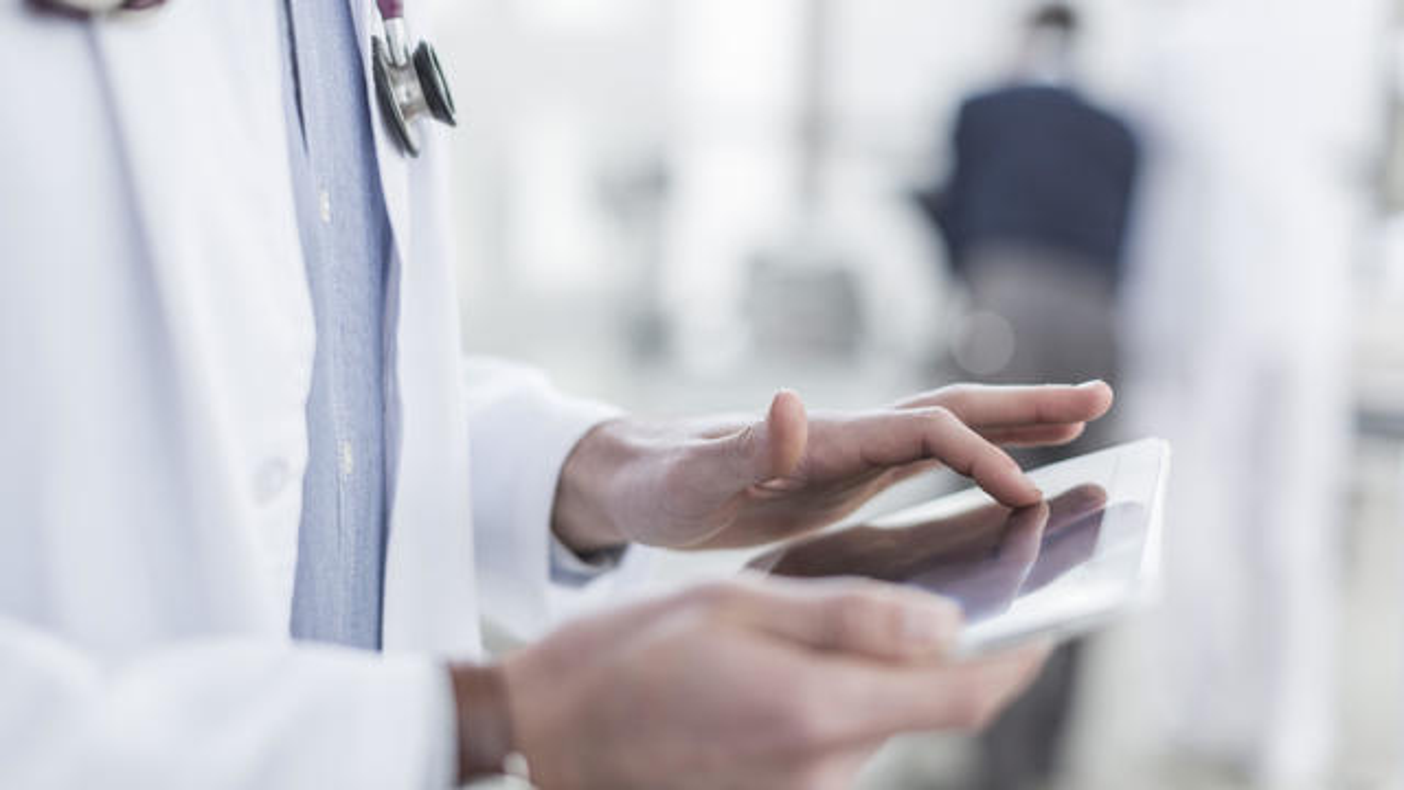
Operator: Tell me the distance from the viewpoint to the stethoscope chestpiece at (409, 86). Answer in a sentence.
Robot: The stethoscope chestpiece at (409, 86) sits about 1.079 m away.
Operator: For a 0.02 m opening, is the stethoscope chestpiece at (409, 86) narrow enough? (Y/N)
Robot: N
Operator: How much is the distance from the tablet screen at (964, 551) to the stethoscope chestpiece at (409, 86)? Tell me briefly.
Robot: Looks like 0.380 m.
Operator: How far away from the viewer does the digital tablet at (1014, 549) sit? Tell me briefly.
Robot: Approximately 0.949 m.
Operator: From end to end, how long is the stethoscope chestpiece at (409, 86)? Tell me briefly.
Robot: Approximately 0.072 m.
